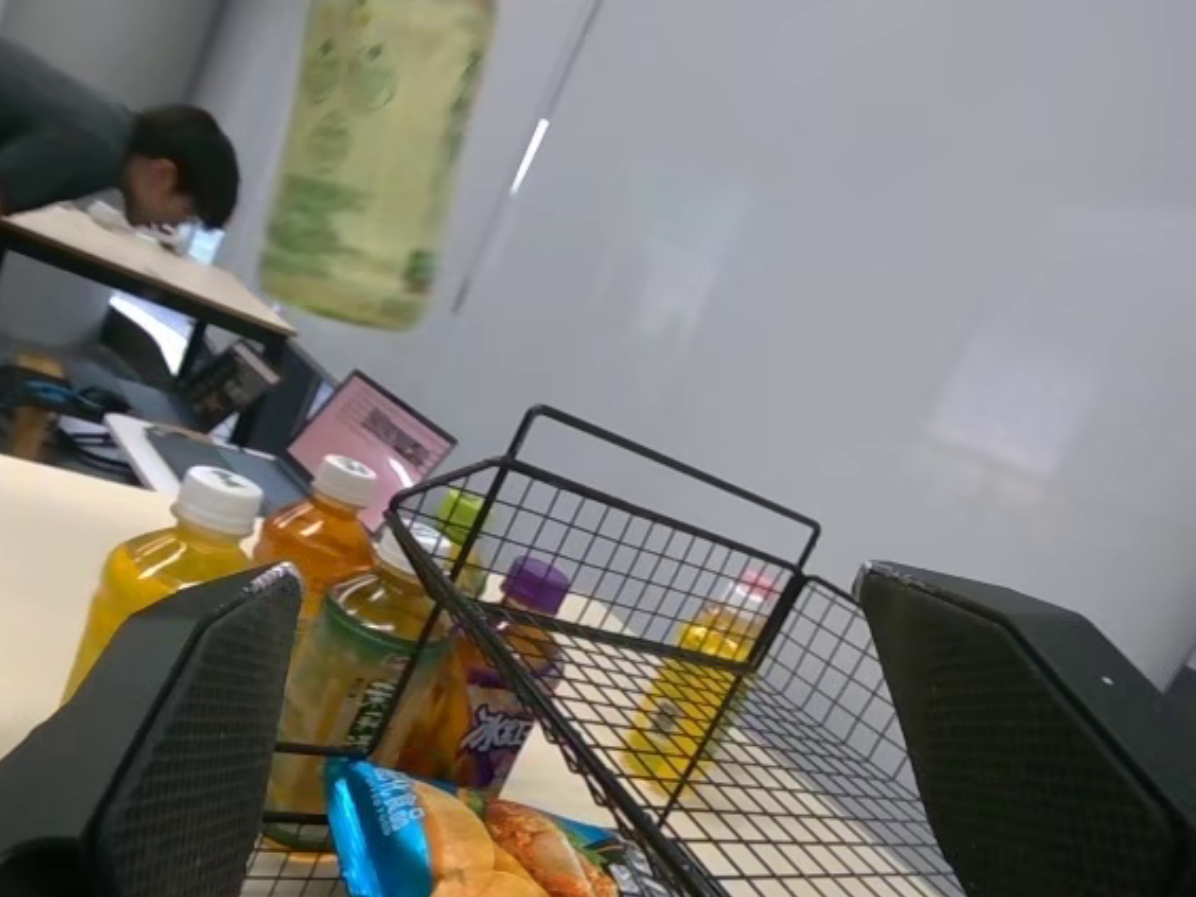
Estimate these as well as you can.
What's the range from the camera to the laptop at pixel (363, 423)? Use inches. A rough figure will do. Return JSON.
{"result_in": 57}
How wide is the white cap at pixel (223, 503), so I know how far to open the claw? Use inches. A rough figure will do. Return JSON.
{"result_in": 1}
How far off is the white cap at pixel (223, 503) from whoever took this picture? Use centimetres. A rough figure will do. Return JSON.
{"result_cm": 31}
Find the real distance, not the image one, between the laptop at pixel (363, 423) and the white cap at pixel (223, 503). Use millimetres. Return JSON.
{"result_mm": 1147}
